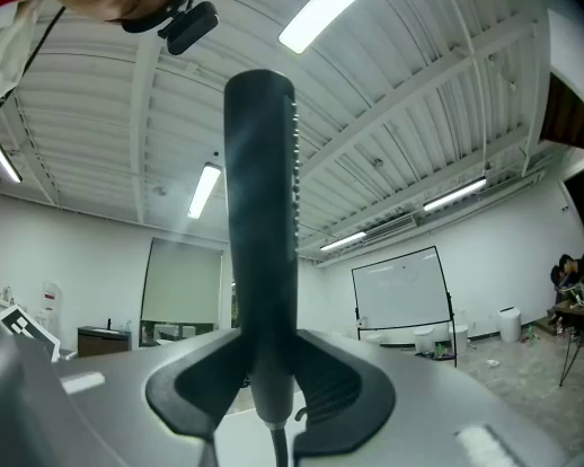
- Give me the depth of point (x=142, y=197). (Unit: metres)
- Roughly 1.944m from the viewpoint.
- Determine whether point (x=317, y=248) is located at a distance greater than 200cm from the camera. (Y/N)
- Y
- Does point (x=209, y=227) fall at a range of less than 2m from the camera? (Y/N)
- N
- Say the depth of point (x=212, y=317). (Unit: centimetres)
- Point (x=212, y=317) sits about 291.7cm away.
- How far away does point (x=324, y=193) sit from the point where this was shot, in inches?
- Maybe 102.6in.
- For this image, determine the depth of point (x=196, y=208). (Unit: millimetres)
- About 2040mm.
